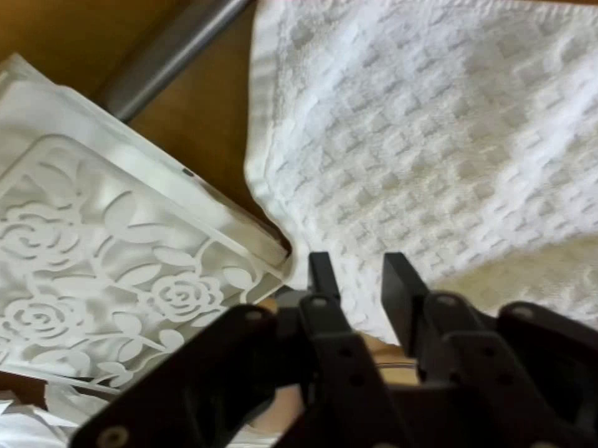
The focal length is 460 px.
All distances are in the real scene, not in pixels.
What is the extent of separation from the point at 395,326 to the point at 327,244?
0.14 m

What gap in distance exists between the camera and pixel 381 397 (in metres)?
0.08

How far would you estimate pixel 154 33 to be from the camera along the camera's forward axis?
21.1cm

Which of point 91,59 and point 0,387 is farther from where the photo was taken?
point 0,387

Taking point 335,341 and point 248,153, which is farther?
point 248,153

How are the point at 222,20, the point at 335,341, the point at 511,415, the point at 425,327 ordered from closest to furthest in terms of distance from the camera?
the point at 511,415 → the point at 335,341 → the point at 425,327 → the point at 222,20

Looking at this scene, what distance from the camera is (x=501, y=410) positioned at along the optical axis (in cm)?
8.0

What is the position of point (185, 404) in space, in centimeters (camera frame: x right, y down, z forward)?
(-2.2, 3.5, 8.8)

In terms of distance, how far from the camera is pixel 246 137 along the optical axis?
0.837 ft

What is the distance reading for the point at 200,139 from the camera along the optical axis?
25.4 cm

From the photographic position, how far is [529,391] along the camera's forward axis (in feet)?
0.29

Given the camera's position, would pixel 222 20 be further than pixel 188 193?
No

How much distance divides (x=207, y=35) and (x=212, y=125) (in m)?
0.05

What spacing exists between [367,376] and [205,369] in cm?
3.4

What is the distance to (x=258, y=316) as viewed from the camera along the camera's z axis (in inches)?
4.66

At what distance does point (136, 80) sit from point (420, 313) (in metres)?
0.17

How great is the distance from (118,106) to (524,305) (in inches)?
7.57

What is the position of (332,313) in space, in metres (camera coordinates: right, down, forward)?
(0.009, 0.024, 0.123)

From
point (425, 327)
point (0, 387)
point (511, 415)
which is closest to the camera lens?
point (511, 415)

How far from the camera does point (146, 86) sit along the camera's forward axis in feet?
0.71

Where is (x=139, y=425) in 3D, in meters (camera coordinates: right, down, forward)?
(-0.029, 0.037, 0.082)

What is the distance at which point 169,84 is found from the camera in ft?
0.77

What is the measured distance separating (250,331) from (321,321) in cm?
1.9
